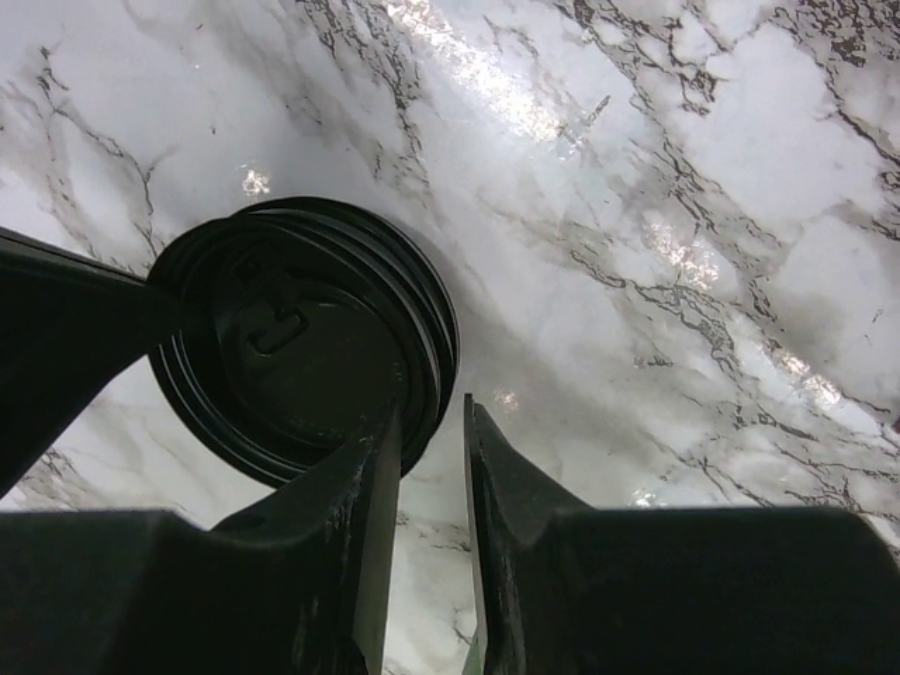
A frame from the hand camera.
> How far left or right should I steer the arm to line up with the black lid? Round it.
3 cm to the left.
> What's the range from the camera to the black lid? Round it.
Around 17 cm.
